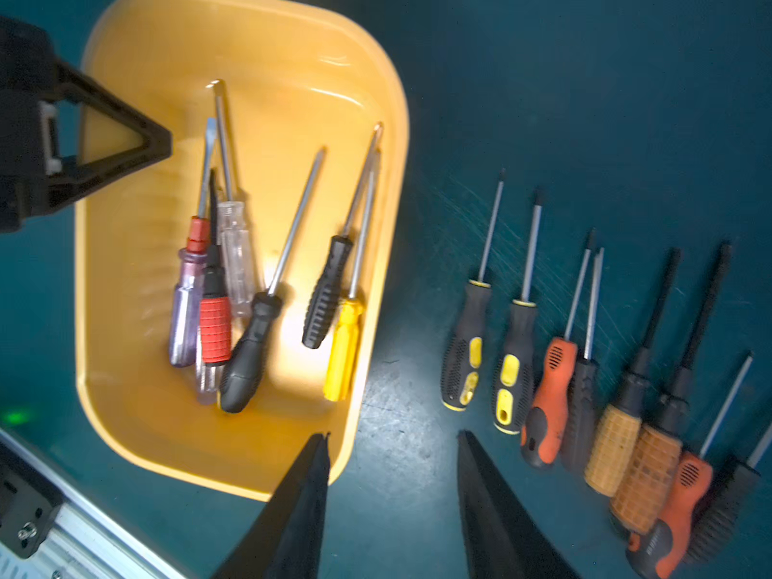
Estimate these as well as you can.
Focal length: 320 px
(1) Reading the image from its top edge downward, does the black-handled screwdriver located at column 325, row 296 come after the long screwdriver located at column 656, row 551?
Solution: No.
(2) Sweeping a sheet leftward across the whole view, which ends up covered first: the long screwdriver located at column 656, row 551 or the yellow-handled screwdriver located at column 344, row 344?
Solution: The long screwdriver.
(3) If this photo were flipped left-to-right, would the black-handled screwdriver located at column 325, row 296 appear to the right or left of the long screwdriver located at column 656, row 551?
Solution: Right.
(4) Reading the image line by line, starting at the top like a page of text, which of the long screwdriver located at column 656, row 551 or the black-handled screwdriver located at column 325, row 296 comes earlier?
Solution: The black-handled screwdriver.
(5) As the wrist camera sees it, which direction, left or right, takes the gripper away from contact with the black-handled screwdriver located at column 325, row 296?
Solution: Right.
